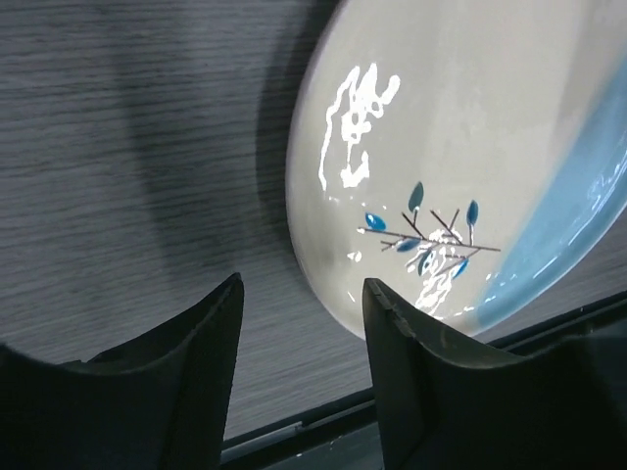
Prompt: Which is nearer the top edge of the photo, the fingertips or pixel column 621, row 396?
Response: the fingertips

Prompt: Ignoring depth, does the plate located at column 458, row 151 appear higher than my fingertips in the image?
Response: yes

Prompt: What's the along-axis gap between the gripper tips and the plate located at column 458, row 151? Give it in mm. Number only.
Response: 51

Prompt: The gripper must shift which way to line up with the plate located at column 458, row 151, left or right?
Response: right

